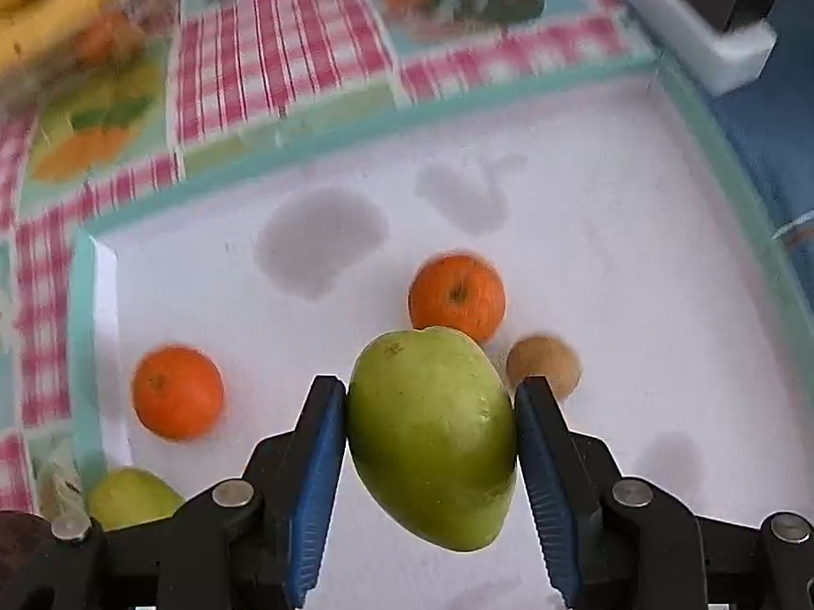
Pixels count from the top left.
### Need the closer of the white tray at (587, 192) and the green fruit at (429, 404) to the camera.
The green fruit is closer.

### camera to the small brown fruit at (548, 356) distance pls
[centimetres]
The depth is 18.8 centimetres.

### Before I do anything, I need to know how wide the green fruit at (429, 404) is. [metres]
It's about 0.036 metres across.

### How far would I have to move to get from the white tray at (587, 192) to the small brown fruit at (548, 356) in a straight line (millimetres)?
About 85 millimetres, straight-line.

